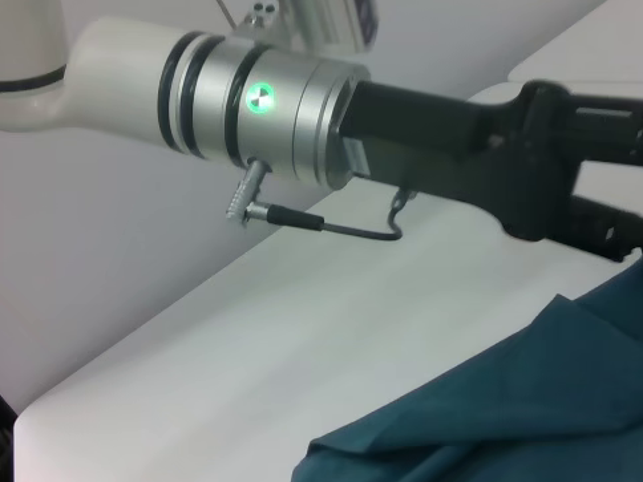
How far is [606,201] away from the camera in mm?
536

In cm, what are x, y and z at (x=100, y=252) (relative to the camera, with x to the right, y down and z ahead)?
(-22.0, 1.2, 80.3)

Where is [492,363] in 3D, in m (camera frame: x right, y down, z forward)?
(0.087, 0.062, 0.409)

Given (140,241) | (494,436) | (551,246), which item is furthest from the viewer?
(140,241)

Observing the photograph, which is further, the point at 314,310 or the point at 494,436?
the point at 314,310

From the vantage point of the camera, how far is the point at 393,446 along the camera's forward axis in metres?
0.40

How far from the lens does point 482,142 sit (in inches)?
14.13

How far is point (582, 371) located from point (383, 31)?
22.44 inches

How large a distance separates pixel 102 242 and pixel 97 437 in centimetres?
23.2

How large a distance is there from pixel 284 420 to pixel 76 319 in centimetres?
36.5

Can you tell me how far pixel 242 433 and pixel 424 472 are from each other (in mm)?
182

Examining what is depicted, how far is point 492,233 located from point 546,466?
0.26 metres

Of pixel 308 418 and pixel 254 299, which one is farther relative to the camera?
pixel 254 299

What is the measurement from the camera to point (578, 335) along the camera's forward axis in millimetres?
396

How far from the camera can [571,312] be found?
0.41 meters

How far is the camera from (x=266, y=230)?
87.6cm

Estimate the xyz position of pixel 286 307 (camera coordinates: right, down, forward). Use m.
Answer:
(-0.029, 0.054, 0.655)

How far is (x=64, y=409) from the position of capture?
0.72 metres

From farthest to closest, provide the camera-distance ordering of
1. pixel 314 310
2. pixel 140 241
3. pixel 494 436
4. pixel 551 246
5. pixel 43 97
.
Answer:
pixel 140 241, pixel 314 310, pixel 551 246, pixel 43 97, pixel 494 436

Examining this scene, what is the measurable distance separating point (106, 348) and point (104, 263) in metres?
0.09

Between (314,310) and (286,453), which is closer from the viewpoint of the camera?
(286,453)

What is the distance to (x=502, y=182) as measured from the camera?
0.36m

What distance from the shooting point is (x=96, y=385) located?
0.73m
